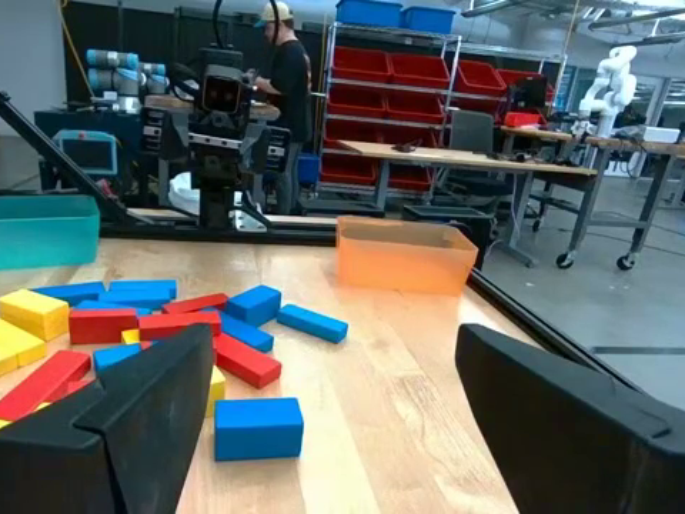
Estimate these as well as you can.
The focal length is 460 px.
If the photo is rotated 180 degrees, on which side of the red block at 66,366 does the blue block at 259,421 appear, right or left? Format: JSON
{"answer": "left"}
Would a block dropped immediately to the image-right of the red block at 66,366 crowd the space between the red block at 66,366 and the blue block at 259,421? Format: JSON
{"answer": "yes"}
